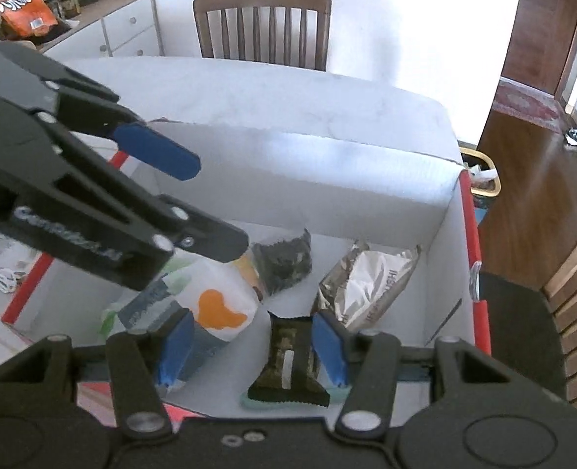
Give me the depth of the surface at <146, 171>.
approx. 32 cm

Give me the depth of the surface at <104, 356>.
approx. 8 cm

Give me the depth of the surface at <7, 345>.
approx. 26 cm

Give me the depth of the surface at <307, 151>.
approx. 29 cm

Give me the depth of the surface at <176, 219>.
approx. 12 cm

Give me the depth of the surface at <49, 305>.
approx. 21 cm

